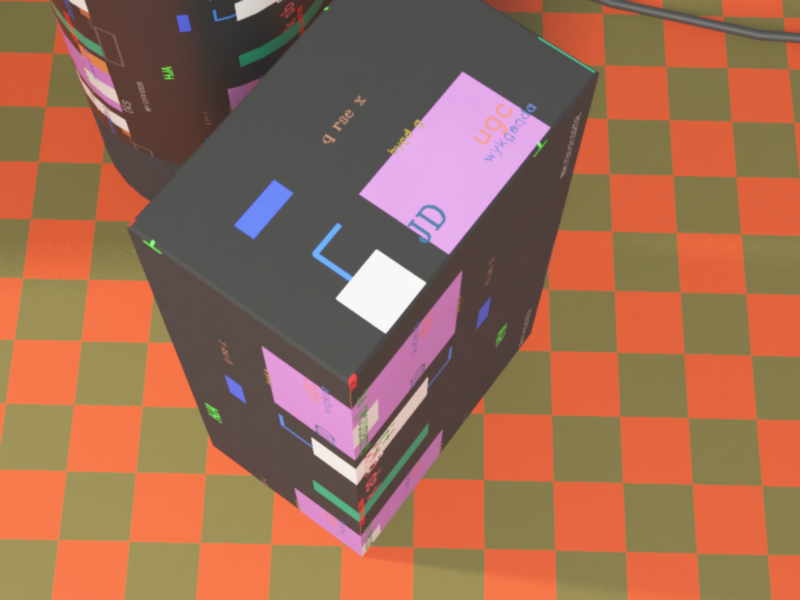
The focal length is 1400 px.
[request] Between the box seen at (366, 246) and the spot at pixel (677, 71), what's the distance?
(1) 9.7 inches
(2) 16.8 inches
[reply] 1
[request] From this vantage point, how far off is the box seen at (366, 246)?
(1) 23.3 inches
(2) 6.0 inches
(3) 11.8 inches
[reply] 3
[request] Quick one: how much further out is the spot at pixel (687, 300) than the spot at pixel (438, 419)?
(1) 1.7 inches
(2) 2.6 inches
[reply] 2
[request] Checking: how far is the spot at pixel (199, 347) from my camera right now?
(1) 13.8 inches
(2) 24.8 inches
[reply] 1
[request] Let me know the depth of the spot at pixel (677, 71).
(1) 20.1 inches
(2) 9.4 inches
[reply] 1
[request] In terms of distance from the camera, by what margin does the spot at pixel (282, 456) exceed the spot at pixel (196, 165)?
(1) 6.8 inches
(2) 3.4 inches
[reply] 2
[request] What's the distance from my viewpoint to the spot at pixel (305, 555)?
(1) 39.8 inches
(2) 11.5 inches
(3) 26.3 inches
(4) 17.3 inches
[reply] 4
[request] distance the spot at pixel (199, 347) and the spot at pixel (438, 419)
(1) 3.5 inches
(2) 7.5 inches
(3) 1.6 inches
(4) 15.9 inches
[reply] 1
